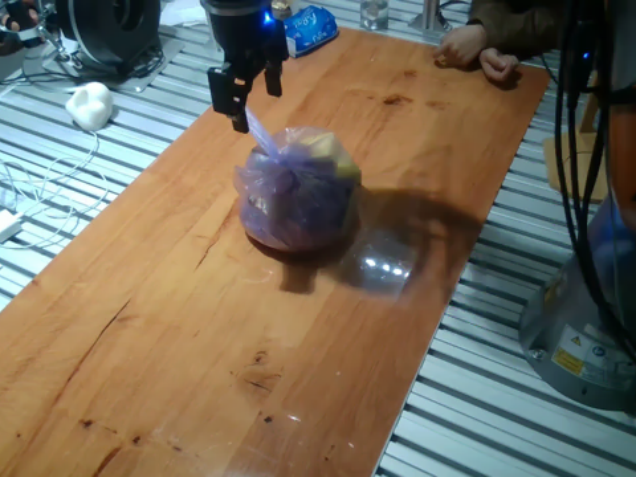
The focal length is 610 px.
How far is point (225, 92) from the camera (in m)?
0.737
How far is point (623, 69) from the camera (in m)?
0.490
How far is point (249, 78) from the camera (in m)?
0.764
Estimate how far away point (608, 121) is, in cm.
51.4
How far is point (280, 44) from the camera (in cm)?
81.3
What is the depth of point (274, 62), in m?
0.804
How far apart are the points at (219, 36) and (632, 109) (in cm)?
46.4
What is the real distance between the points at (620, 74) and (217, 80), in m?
0.445
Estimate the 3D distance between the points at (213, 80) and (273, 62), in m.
0.102
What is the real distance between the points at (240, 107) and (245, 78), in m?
0.037
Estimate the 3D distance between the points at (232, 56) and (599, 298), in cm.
50.9
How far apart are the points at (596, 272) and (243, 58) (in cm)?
48.4
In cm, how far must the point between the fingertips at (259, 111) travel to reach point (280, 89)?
4.4
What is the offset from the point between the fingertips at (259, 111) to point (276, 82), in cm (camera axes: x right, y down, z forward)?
2.4, -4.0, 0.1
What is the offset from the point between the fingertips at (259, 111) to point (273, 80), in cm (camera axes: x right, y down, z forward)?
2.0, -4.4, -0.1
